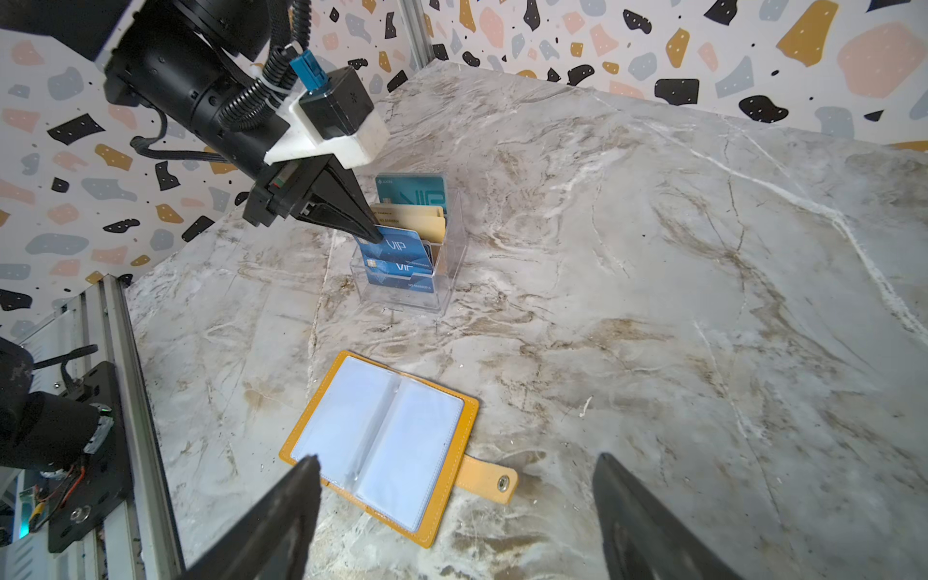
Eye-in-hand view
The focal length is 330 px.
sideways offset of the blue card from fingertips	Left by 5.8 centimetres
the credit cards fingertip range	27.4 centimetres
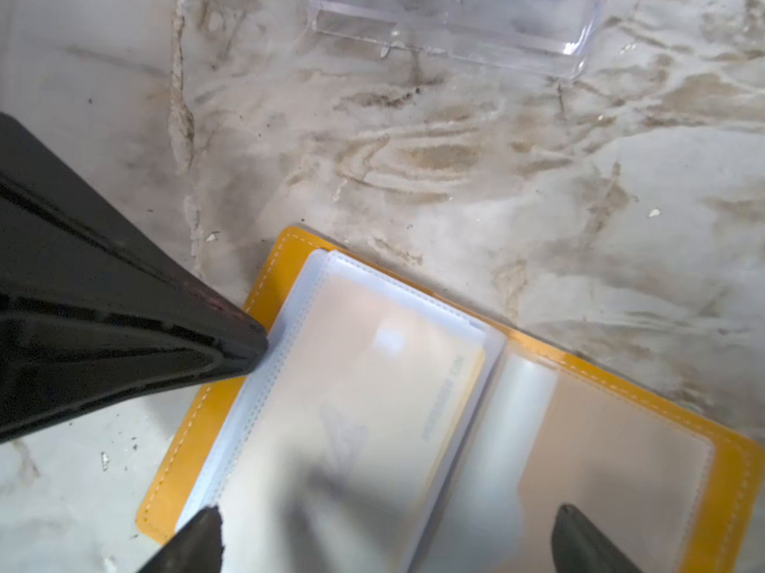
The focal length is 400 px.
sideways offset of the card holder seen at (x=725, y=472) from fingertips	Right by 9.4 centimetres
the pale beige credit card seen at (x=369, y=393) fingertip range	3.5 centimetres
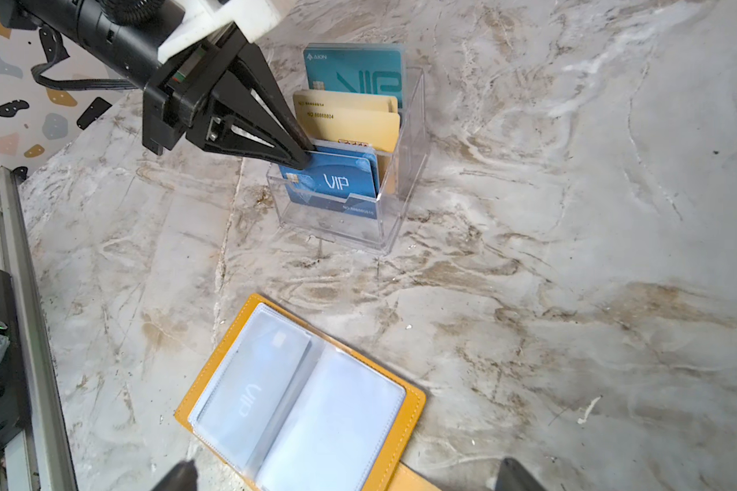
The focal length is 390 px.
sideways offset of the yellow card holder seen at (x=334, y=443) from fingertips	Left by 0.5 centimetres
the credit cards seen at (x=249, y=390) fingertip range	19.5 centimetres
